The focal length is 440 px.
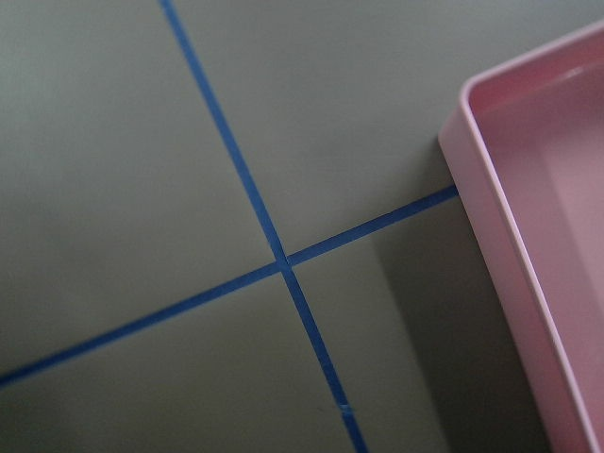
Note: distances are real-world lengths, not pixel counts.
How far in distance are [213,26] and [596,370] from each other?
43.0 cm

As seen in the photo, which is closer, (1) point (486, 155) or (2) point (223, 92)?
(1) point (486, 155)

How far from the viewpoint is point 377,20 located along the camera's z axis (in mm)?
365

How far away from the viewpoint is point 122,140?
1.247 ft

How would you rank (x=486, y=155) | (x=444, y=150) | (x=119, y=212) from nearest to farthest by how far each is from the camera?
(x=486, y=155), (x=444, y=150), (x=119, y=212)

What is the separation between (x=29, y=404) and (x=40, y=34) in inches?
12.93

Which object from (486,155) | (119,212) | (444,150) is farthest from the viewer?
(119,212)

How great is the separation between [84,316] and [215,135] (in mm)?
196

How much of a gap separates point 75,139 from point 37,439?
270 mm

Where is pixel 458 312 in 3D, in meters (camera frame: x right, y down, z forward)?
(0.131, 0.070, 0.368)

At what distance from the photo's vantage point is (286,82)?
0.37 m

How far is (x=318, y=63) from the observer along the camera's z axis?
14.53 inches

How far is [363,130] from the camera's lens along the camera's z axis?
36.8 centimetres

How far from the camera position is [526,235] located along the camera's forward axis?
36.0 cm

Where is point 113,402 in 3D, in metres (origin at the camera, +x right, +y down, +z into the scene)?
(-0.166, 0.153, 0.387)

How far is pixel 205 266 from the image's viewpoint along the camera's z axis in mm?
379

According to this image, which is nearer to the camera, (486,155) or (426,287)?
(486,155)

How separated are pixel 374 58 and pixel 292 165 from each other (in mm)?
112

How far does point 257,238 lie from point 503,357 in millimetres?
230

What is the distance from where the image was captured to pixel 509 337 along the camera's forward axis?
0.37 metres

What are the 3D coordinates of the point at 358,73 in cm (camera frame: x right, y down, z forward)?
(4.7, -13.0, 36.7)

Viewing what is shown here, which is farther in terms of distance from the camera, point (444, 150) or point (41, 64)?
point (41, 64)

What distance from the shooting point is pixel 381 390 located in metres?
0.37
